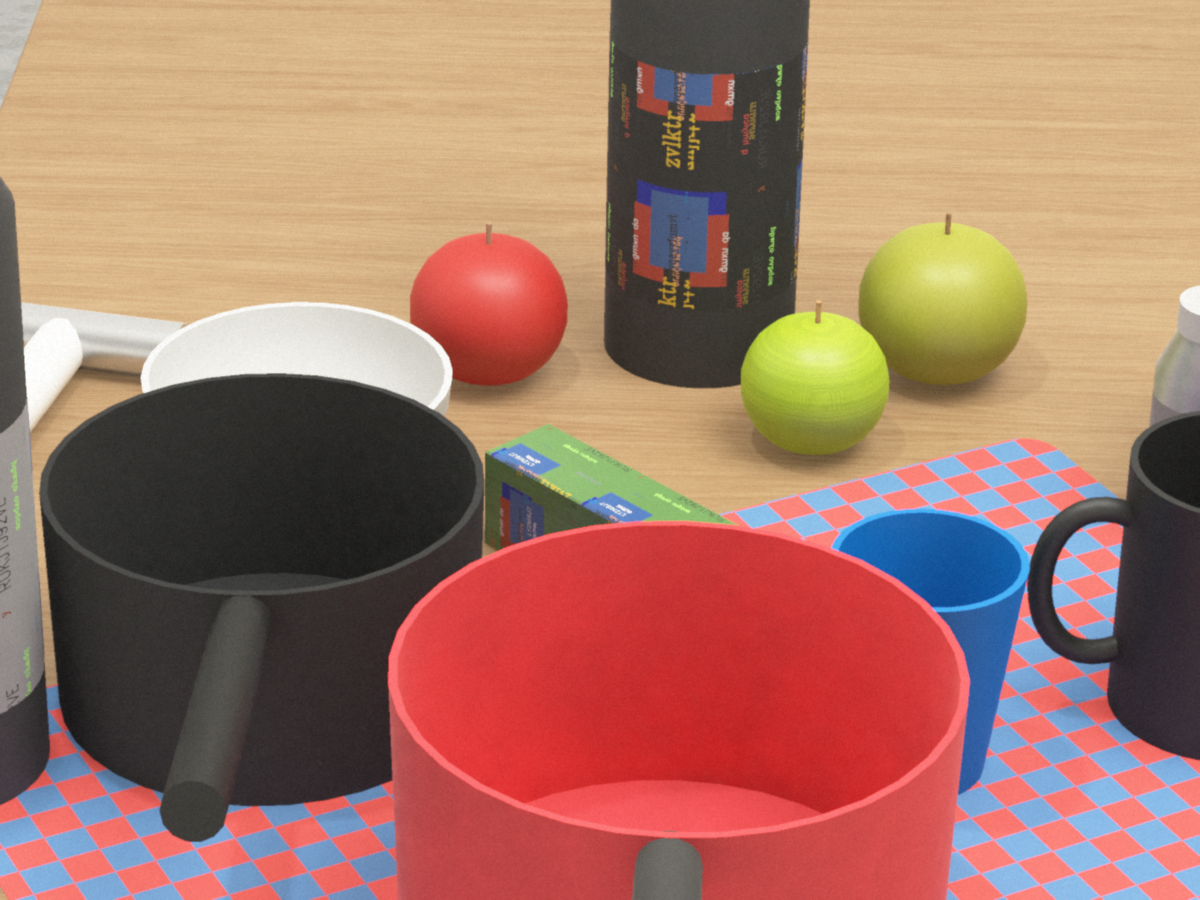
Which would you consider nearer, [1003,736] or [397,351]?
[1003,736]

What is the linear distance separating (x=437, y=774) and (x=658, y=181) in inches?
19.04

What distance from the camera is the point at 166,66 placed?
203.0 centimetres

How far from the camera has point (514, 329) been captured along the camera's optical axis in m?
1.690

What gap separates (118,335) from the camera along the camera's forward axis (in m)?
1.715

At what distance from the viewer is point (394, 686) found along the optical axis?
51.19 inches

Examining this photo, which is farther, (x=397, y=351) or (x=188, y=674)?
(x=397, y=351)

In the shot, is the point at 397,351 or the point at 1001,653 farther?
the point at 397,351

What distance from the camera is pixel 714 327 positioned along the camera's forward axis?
1714mm

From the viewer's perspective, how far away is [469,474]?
1.485 m

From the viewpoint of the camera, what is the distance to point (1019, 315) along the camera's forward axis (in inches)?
67.35

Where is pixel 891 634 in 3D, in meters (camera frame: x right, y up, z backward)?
(0.105, -0.066, -1.372)

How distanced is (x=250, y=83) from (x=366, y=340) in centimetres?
37.8

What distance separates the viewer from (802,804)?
1.437m

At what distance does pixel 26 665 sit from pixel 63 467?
9.5 cm

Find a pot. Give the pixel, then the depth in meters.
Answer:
[253, 525], 1.564 meters

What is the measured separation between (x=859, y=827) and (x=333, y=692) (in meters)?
0.253

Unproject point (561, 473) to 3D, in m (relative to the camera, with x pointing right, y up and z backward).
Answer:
(-0.016, -0.010, -1.568)
